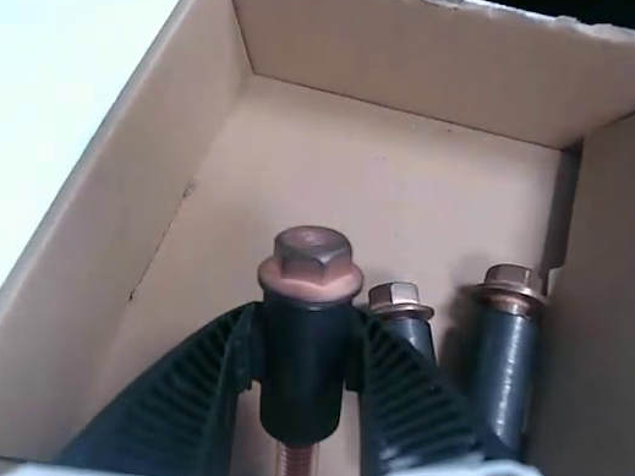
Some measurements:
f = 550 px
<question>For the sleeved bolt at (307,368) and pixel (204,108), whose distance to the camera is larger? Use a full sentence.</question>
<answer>Between the sleeved bolt at (307,368) and pixel (204,108), the more distant from the lens is pixel (204,108).</answer>
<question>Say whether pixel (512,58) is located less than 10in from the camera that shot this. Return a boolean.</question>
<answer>true</answer>
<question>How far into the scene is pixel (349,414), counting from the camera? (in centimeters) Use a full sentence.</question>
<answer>The z-distance from the camera to pixel (349,414) is 16.1cm.</answer>
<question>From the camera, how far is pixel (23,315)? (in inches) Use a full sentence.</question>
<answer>Looking through the camera, pixel (23,315) is about 5.3in away.</answer>
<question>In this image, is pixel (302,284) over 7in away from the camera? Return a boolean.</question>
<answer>false</answer>
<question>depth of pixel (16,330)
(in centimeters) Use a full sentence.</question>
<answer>Seen from the camera, pixel (16,330) lies at a depth of 13.4cm.</answer>
